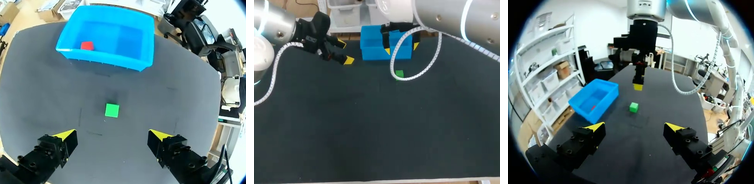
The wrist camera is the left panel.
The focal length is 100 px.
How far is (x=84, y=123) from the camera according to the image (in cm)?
23.8

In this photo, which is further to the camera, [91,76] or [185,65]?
[185,65]

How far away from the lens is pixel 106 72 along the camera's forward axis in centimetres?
25.5

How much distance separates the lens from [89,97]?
245mm

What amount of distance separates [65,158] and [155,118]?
253 mm

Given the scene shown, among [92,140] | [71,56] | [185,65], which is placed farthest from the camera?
[185,65]

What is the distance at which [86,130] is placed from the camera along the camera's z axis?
0.779 ft

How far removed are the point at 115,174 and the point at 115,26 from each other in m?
0.483

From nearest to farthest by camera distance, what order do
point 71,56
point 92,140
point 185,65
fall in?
1. point 71,56
2. point 92,140
3. point 185,65

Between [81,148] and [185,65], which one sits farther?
[185,65]

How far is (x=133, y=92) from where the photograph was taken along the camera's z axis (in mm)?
263

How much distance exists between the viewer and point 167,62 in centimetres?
28.7

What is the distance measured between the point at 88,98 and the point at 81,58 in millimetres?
108

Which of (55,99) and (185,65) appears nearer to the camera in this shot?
(55,99)

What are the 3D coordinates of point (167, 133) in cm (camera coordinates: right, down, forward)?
(14.3, 13.0, 27.2)

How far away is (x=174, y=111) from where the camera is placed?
280 mm

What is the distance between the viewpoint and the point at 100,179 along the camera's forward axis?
23.0 centimetres

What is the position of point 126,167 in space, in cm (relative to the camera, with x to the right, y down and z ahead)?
(1.6, 23.7, 24.7)

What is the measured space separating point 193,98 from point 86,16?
46.1cm

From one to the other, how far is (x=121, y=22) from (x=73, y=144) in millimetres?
331

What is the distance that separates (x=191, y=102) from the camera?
0.964ft

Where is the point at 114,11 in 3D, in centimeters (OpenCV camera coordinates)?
(-1.9, -23.2, 21.4)

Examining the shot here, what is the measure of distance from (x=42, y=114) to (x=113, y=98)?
222mm
